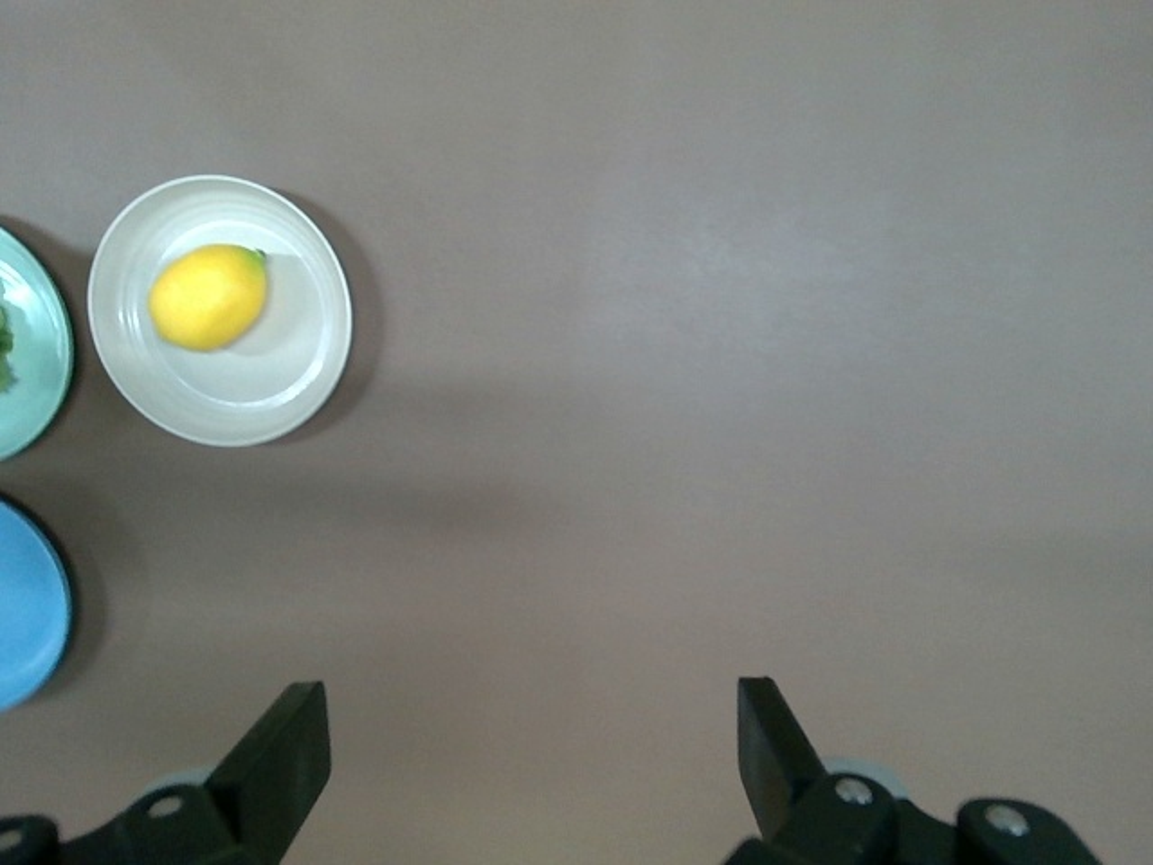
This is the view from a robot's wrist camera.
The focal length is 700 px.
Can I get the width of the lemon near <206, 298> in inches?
3.1 in
